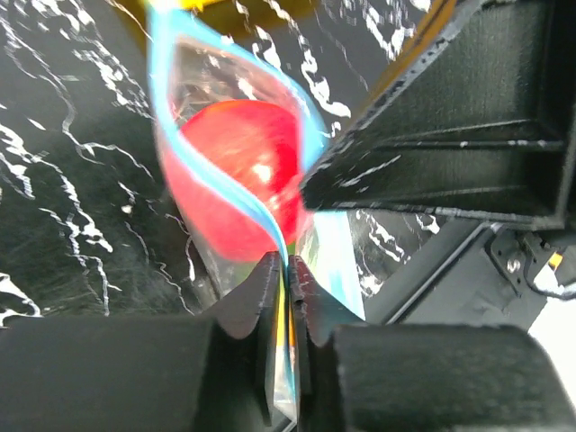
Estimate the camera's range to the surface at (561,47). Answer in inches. Around 3.2 inches.
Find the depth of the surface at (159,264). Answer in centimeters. Around 28.6 centimeters.
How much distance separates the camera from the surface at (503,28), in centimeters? Around 7.9 centimeters.
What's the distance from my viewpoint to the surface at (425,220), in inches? Around 15.2 inches.
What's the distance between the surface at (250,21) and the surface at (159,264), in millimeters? Around 262 millimeters.
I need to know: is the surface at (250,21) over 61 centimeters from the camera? No.
